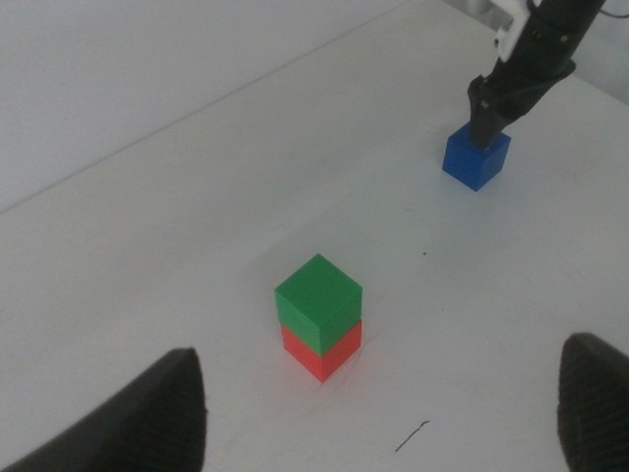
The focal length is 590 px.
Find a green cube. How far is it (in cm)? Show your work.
Pixel: (317, 295)
Opposite edges: (291, 330), (346, 275)
Size in pixels = √((346 − 291)² + (330 − 275)²) = 78 px
True size ≈ 6.6 cm
Distance = focal length × true size / size in pixels = 590 × 6.6 / 78 = 49.9 cm
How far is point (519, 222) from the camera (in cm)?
65.1
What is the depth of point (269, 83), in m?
0.803
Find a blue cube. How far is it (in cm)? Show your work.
Pixel: (471, 164)
Opposite edges: (446, 149), (502, 166)
Size in pixels = √((502 − 446)² + (166 − 149)²) = 59 px
True size ≈ 6.9 cm
Distance = focal length × true size / size in pixels = 590 × 6.9 / 59 = 69.0 cm
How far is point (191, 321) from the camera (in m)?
0.579
